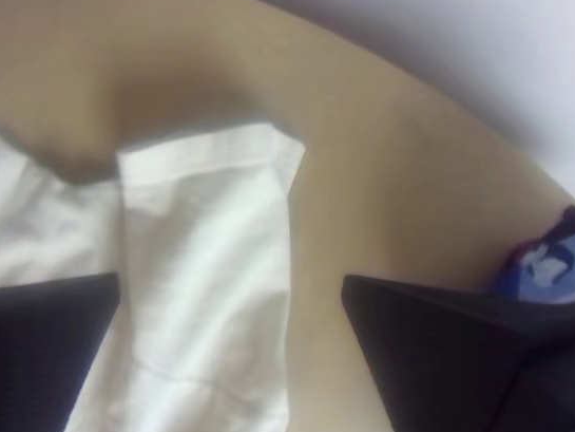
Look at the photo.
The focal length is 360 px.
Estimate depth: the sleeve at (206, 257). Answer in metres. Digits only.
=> 0.188
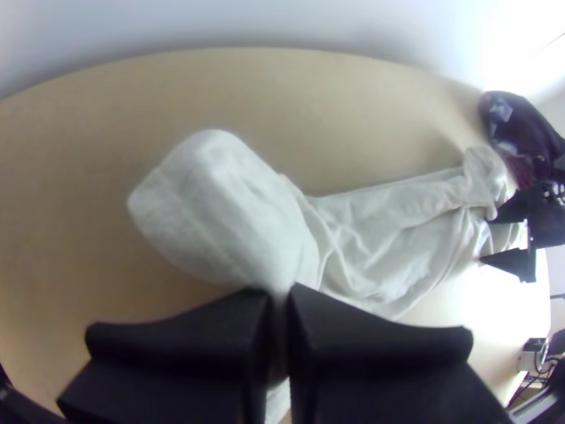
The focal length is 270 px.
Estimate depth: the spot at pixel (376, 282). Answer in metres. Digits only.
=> 0.241
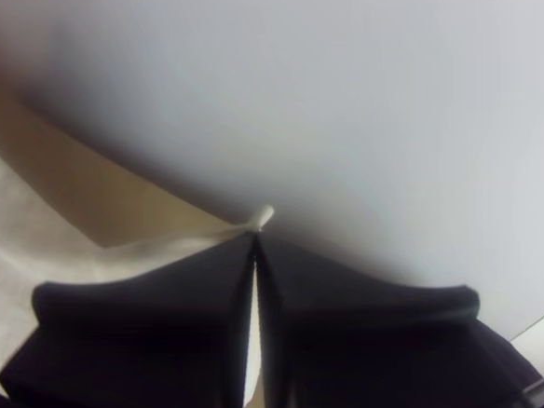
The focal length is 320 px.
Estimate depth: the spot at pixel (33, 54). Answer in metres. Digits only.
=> 0.569
